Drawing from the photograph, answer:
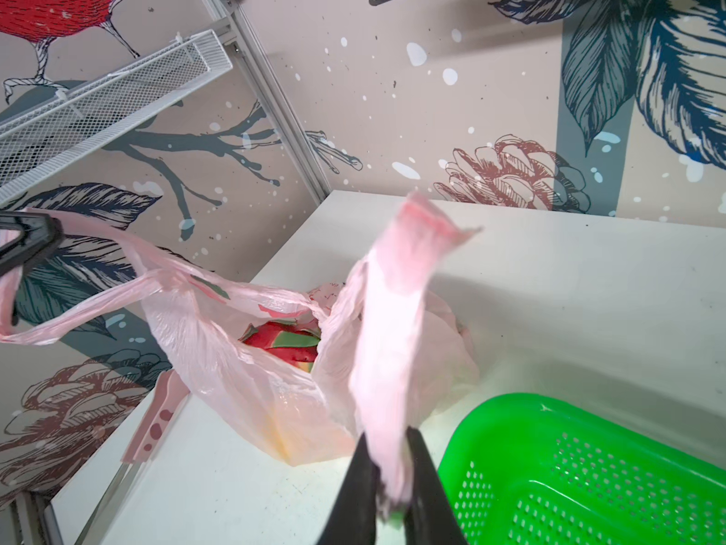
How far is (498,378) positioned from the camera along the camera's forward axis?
350 mm

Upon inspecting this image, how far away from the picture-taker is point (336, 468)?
1.193 ft

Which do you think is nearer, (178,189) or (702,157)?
(702,157)

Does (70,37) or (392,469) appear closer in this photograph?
(392,469)

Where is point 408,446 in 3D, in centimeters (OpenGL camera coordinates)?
(1.2, -4.3, -8.2)

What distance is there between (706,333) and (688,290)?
5.4 centimetres

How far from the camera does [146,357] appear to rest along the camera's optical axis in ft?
2.06

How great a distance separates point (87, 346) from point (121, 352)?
0.05 metres

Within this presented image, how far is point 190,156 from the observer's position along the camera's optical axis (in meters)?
0.61

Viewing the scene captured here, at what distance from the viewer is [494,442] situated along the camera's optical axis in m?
0.25

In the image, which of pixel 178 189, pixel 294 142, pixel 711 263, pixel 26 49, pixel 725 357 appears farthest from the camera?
pixel 294 142

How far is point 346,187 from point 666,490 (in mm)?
723

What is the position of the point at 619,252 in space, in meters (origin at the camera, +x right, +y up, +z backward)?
(0.347, 0.025, -0.387)

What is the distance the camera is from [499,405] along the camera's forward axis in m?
0.24

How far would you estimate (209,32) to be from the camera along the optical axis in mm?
508

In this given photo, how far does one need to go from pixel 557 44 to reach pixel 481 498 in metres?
0.47

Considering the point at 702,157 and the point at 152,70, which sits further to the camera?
the point at 152,70

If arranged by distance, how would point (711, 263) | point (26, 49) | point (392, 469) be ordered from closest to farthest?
point (392, 469) < point (711, 263) < point (26, 49)

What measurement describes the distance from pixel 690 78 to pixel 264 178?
28.37 inches

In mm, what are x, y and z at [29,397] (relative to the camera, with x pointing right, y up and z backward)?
(-505, -177, -522)

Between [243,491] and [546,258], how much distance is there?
48.9cm

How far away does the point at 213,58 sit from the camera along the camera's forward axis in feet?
1.78

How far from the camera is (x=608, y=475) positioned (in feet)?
0.72
